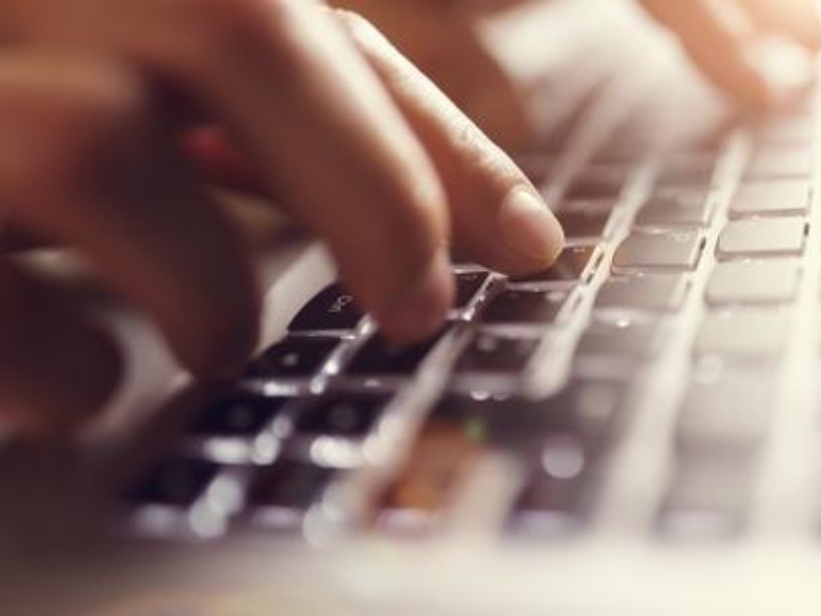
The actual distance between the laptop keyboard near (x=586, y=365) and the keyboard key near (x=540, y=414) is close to 0.5 inches.
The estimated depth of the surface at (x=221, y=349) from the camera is 10.1 inches.
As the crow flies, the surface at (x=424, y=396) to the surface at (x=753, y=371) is 1.9 inches.
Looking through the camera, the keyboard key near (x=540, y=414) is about 9.8 inches away.
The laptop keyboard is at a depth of 10.2 inches.
